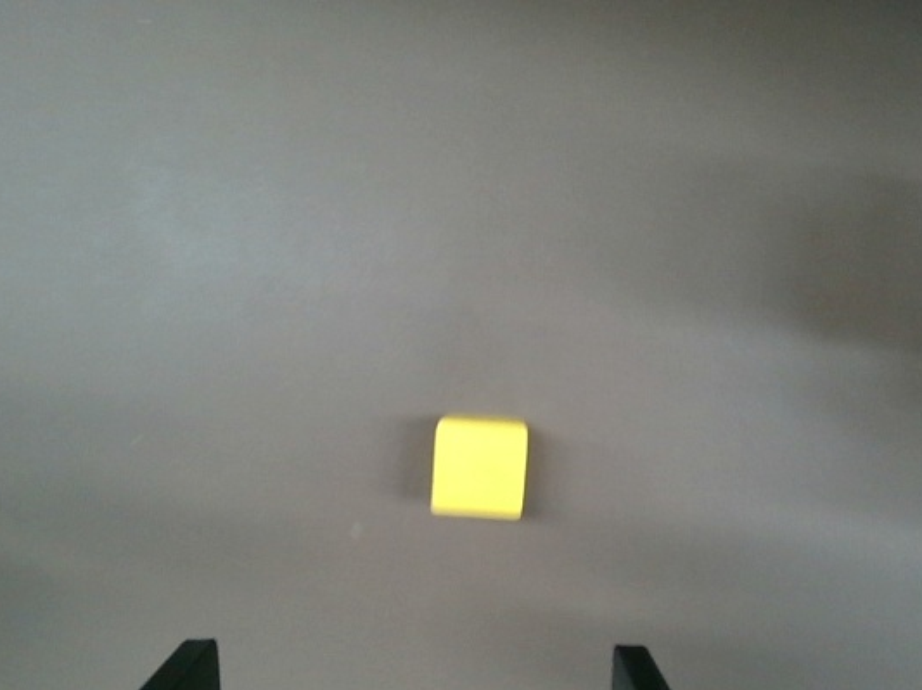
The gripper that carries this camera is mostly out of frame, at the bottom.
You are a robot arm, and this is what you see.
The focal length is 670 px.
Expressed in the hand's own frame, the displacement to the block at column 480, row 467 is 2.0 cm right, 0.9 cm up and 20.4 cm forward.
